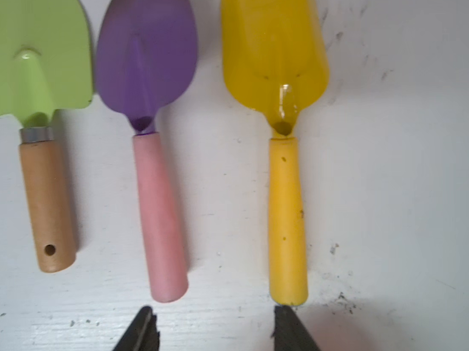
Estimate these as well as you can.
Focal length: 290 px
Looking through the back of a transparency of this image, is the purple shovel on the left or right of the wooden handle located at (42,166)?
left
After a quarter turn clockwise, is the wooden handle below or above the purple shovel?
above
